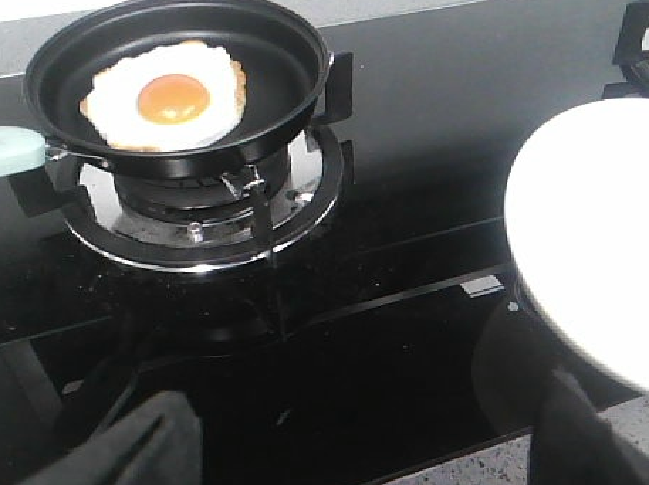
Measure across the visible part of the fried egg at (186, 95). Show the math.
Actual span ≈ 8.7 cm
Edges: (87, 117), (244, 83)
Span in the image = sqrt((244 - 87)^2 + (117 - 83)^2) = 161 px
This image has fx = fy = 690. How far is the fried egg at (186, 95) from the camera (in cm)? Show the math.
Depth = focal length * actual span / span in the image = 690 * 8.7 / 161 = 37.3 cm
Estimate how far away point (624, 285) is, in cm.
32.4
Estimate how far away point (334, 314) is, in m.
0.378
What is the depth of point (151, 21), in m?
0.436
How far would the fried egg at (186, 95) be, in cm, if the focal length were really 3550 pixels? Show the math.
Depth = focal length * actual span / span in the image = 3550 * 8.7 / 161 = 191.8 cm
